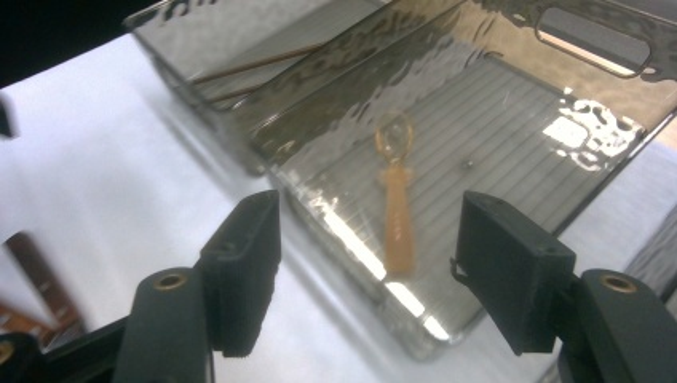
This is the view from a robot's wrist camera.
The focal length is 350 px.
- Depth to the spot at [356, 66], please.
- 9.0in.
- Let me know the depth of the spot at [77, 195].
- 11.3in.
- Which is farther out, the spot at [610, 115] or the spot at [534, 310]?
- The spot at [610, 115].
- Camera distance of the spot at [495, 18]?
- 11.9in.
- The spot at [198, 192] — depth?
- 10.9in.
